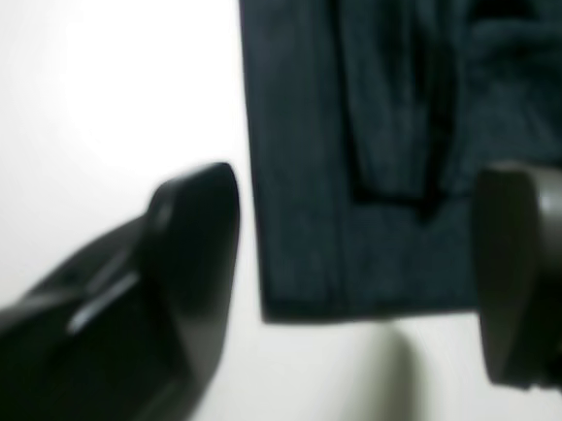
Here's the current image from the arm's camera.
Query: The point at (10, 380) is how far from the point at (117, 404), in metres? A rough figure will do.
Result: 0.02 m
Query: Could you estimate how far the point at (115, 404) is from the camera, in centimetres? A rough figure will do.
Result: 8 cm
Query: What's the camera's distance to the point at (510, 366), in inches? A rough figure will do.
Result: 3 in
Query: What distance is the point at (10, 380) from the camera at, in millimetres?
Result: 64 mm
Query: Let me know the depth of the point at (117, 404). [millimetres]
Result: 82 mm
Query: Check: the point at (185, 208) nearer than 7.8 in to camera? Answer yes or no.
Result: Yes
